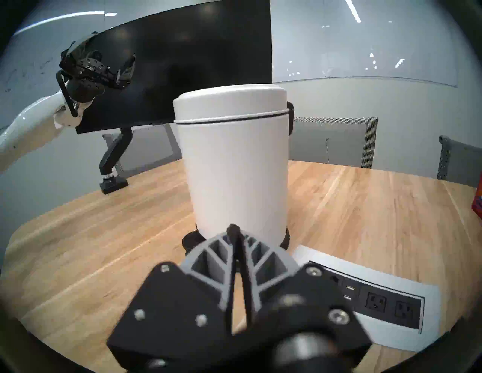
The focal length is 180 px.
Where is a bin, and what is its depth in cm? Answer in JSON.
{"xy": [234, 166], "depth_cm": 22.3}
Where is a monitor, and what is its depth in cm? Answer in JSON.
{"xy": [198, 52], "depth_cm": 46.7}
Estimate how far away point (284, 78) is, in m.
2.23
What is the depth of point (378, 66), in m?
1.60
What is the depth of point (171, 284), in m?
0.06
